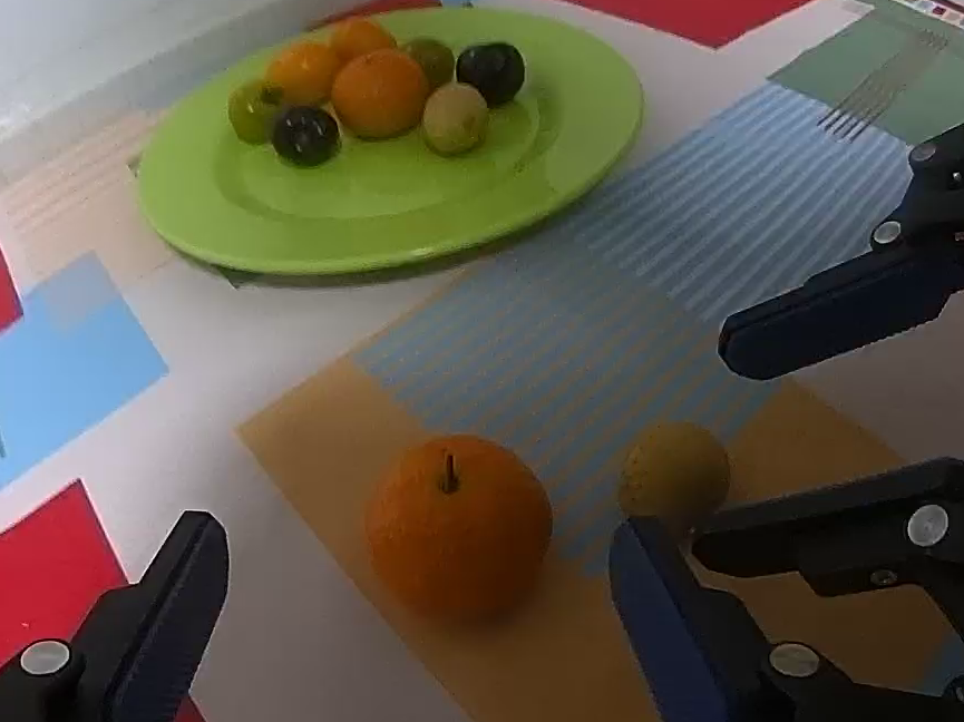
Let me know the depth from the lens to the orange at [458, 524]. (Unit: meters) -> 0.131 m.
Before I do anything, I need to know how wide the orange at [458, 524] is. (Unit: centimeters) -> 3.8 cm.
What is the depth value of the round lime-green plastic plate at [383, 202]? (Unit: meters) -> 0.255 m.
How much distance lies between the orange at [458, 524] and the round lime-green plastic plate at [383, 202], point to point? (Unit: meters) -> 0.155 m.
